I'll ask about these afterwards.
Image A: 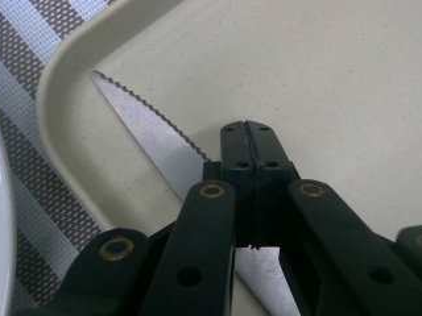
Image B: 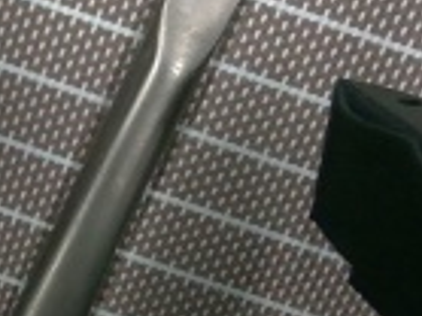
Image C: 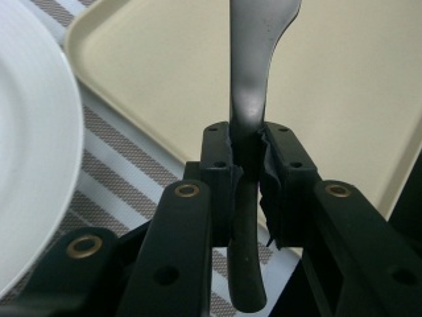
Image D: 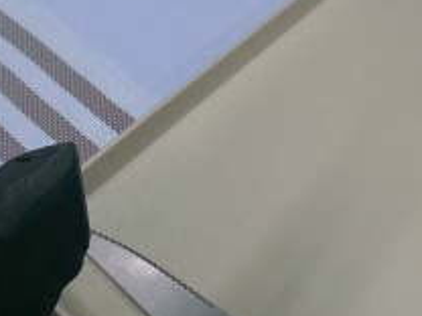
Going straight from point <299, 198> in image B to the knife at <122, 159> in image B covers 4 centimetres.
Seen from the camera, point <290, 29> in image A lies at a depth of 12 centimetres.
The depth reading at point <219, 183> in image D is 21 centimetres.
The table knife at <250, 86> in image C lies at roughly 10 centimetres from the camera.
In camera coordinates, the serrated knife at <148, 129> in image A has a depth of 11 centimetres.
